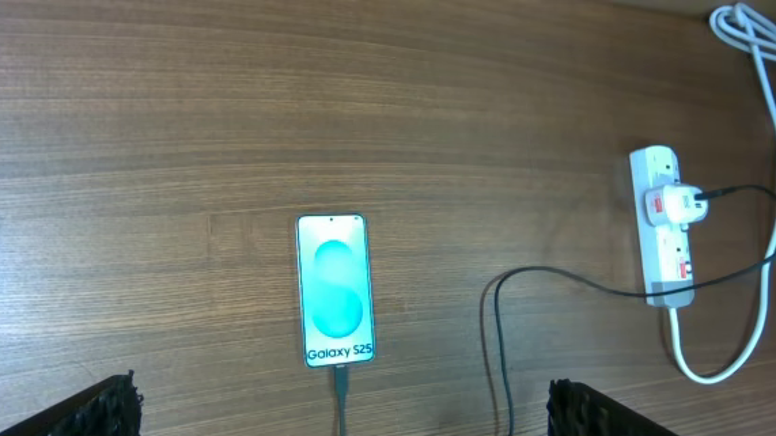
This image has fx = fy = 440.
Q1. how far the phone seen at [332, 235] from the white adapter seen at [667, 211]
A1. 40.3 centimetres.

